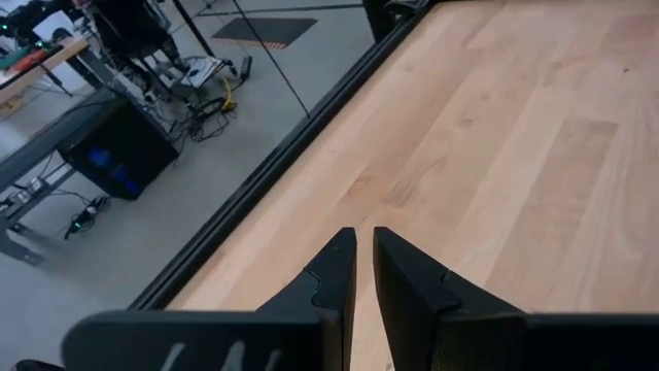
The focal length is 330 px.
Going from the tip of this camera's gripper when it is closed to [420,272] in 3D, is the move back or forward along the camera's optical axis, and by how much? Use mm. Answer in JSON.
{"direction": "back", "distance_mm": 36}

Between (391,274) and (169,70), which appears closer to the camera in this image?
(391,274)

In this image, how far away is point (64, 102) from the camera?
2.759 meters

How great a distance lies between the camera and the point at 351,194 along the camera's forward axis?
16.38 inches

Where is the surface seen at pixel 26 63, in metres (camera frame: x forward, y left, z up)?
(1.935, 1.793, 0.736)

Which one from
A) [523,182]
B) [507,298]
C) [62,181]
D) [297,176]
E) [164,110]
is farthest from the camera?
[164,110]

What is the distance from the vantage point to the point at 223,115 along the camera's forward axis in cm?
258.0

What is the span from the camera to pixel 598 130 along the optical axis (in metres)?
0.352

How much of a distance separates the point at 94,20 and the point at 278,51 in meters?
1.371

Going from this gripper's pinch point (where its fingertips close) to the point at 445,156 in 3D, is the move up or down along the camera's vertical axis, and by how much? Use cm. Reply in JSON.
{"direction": "up", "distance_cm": 5.9}

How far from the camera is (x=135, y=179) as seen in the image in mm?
2227

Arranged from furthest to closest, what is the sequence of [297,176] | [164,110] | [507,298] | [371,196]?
[164,110] > [297,176] > [371,196] > [507,298]

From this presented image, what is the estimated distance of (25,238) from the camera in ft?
7.955

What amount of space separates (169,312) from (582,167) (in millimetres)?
401

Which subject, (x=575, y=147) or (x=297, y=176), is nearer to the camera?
(x=575, y=147)

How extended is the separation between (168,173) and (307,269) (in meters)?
2.512

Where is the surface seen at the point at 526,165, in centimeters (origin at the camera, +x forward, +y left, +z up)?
(35.5, -20.8, 2.5)

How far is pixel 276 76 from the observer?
105.52 inches

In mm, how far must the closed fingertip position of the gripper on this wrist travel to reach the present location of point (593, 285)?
258

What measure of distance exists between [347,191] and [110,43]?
2655 mm

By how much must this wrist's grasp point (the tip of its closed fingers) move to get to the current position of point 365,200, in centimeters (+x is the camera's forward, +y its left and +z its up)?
(29.3, -2.9, 0.5)

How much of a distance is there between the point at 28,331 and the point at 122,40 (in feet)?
6.199

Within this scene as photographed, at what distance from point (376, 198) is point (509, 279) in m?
0.165

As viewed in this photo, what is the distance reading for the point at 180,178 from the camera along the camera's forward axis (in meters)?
2.220

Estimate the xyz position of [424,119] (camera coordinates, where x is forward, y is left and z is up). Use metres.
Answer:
(0.458, -0.127, 0.096)

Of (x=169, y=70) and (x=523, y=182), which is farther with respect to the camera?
(x=169, y=70)

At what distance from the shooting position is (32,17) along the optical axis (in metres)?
2.205
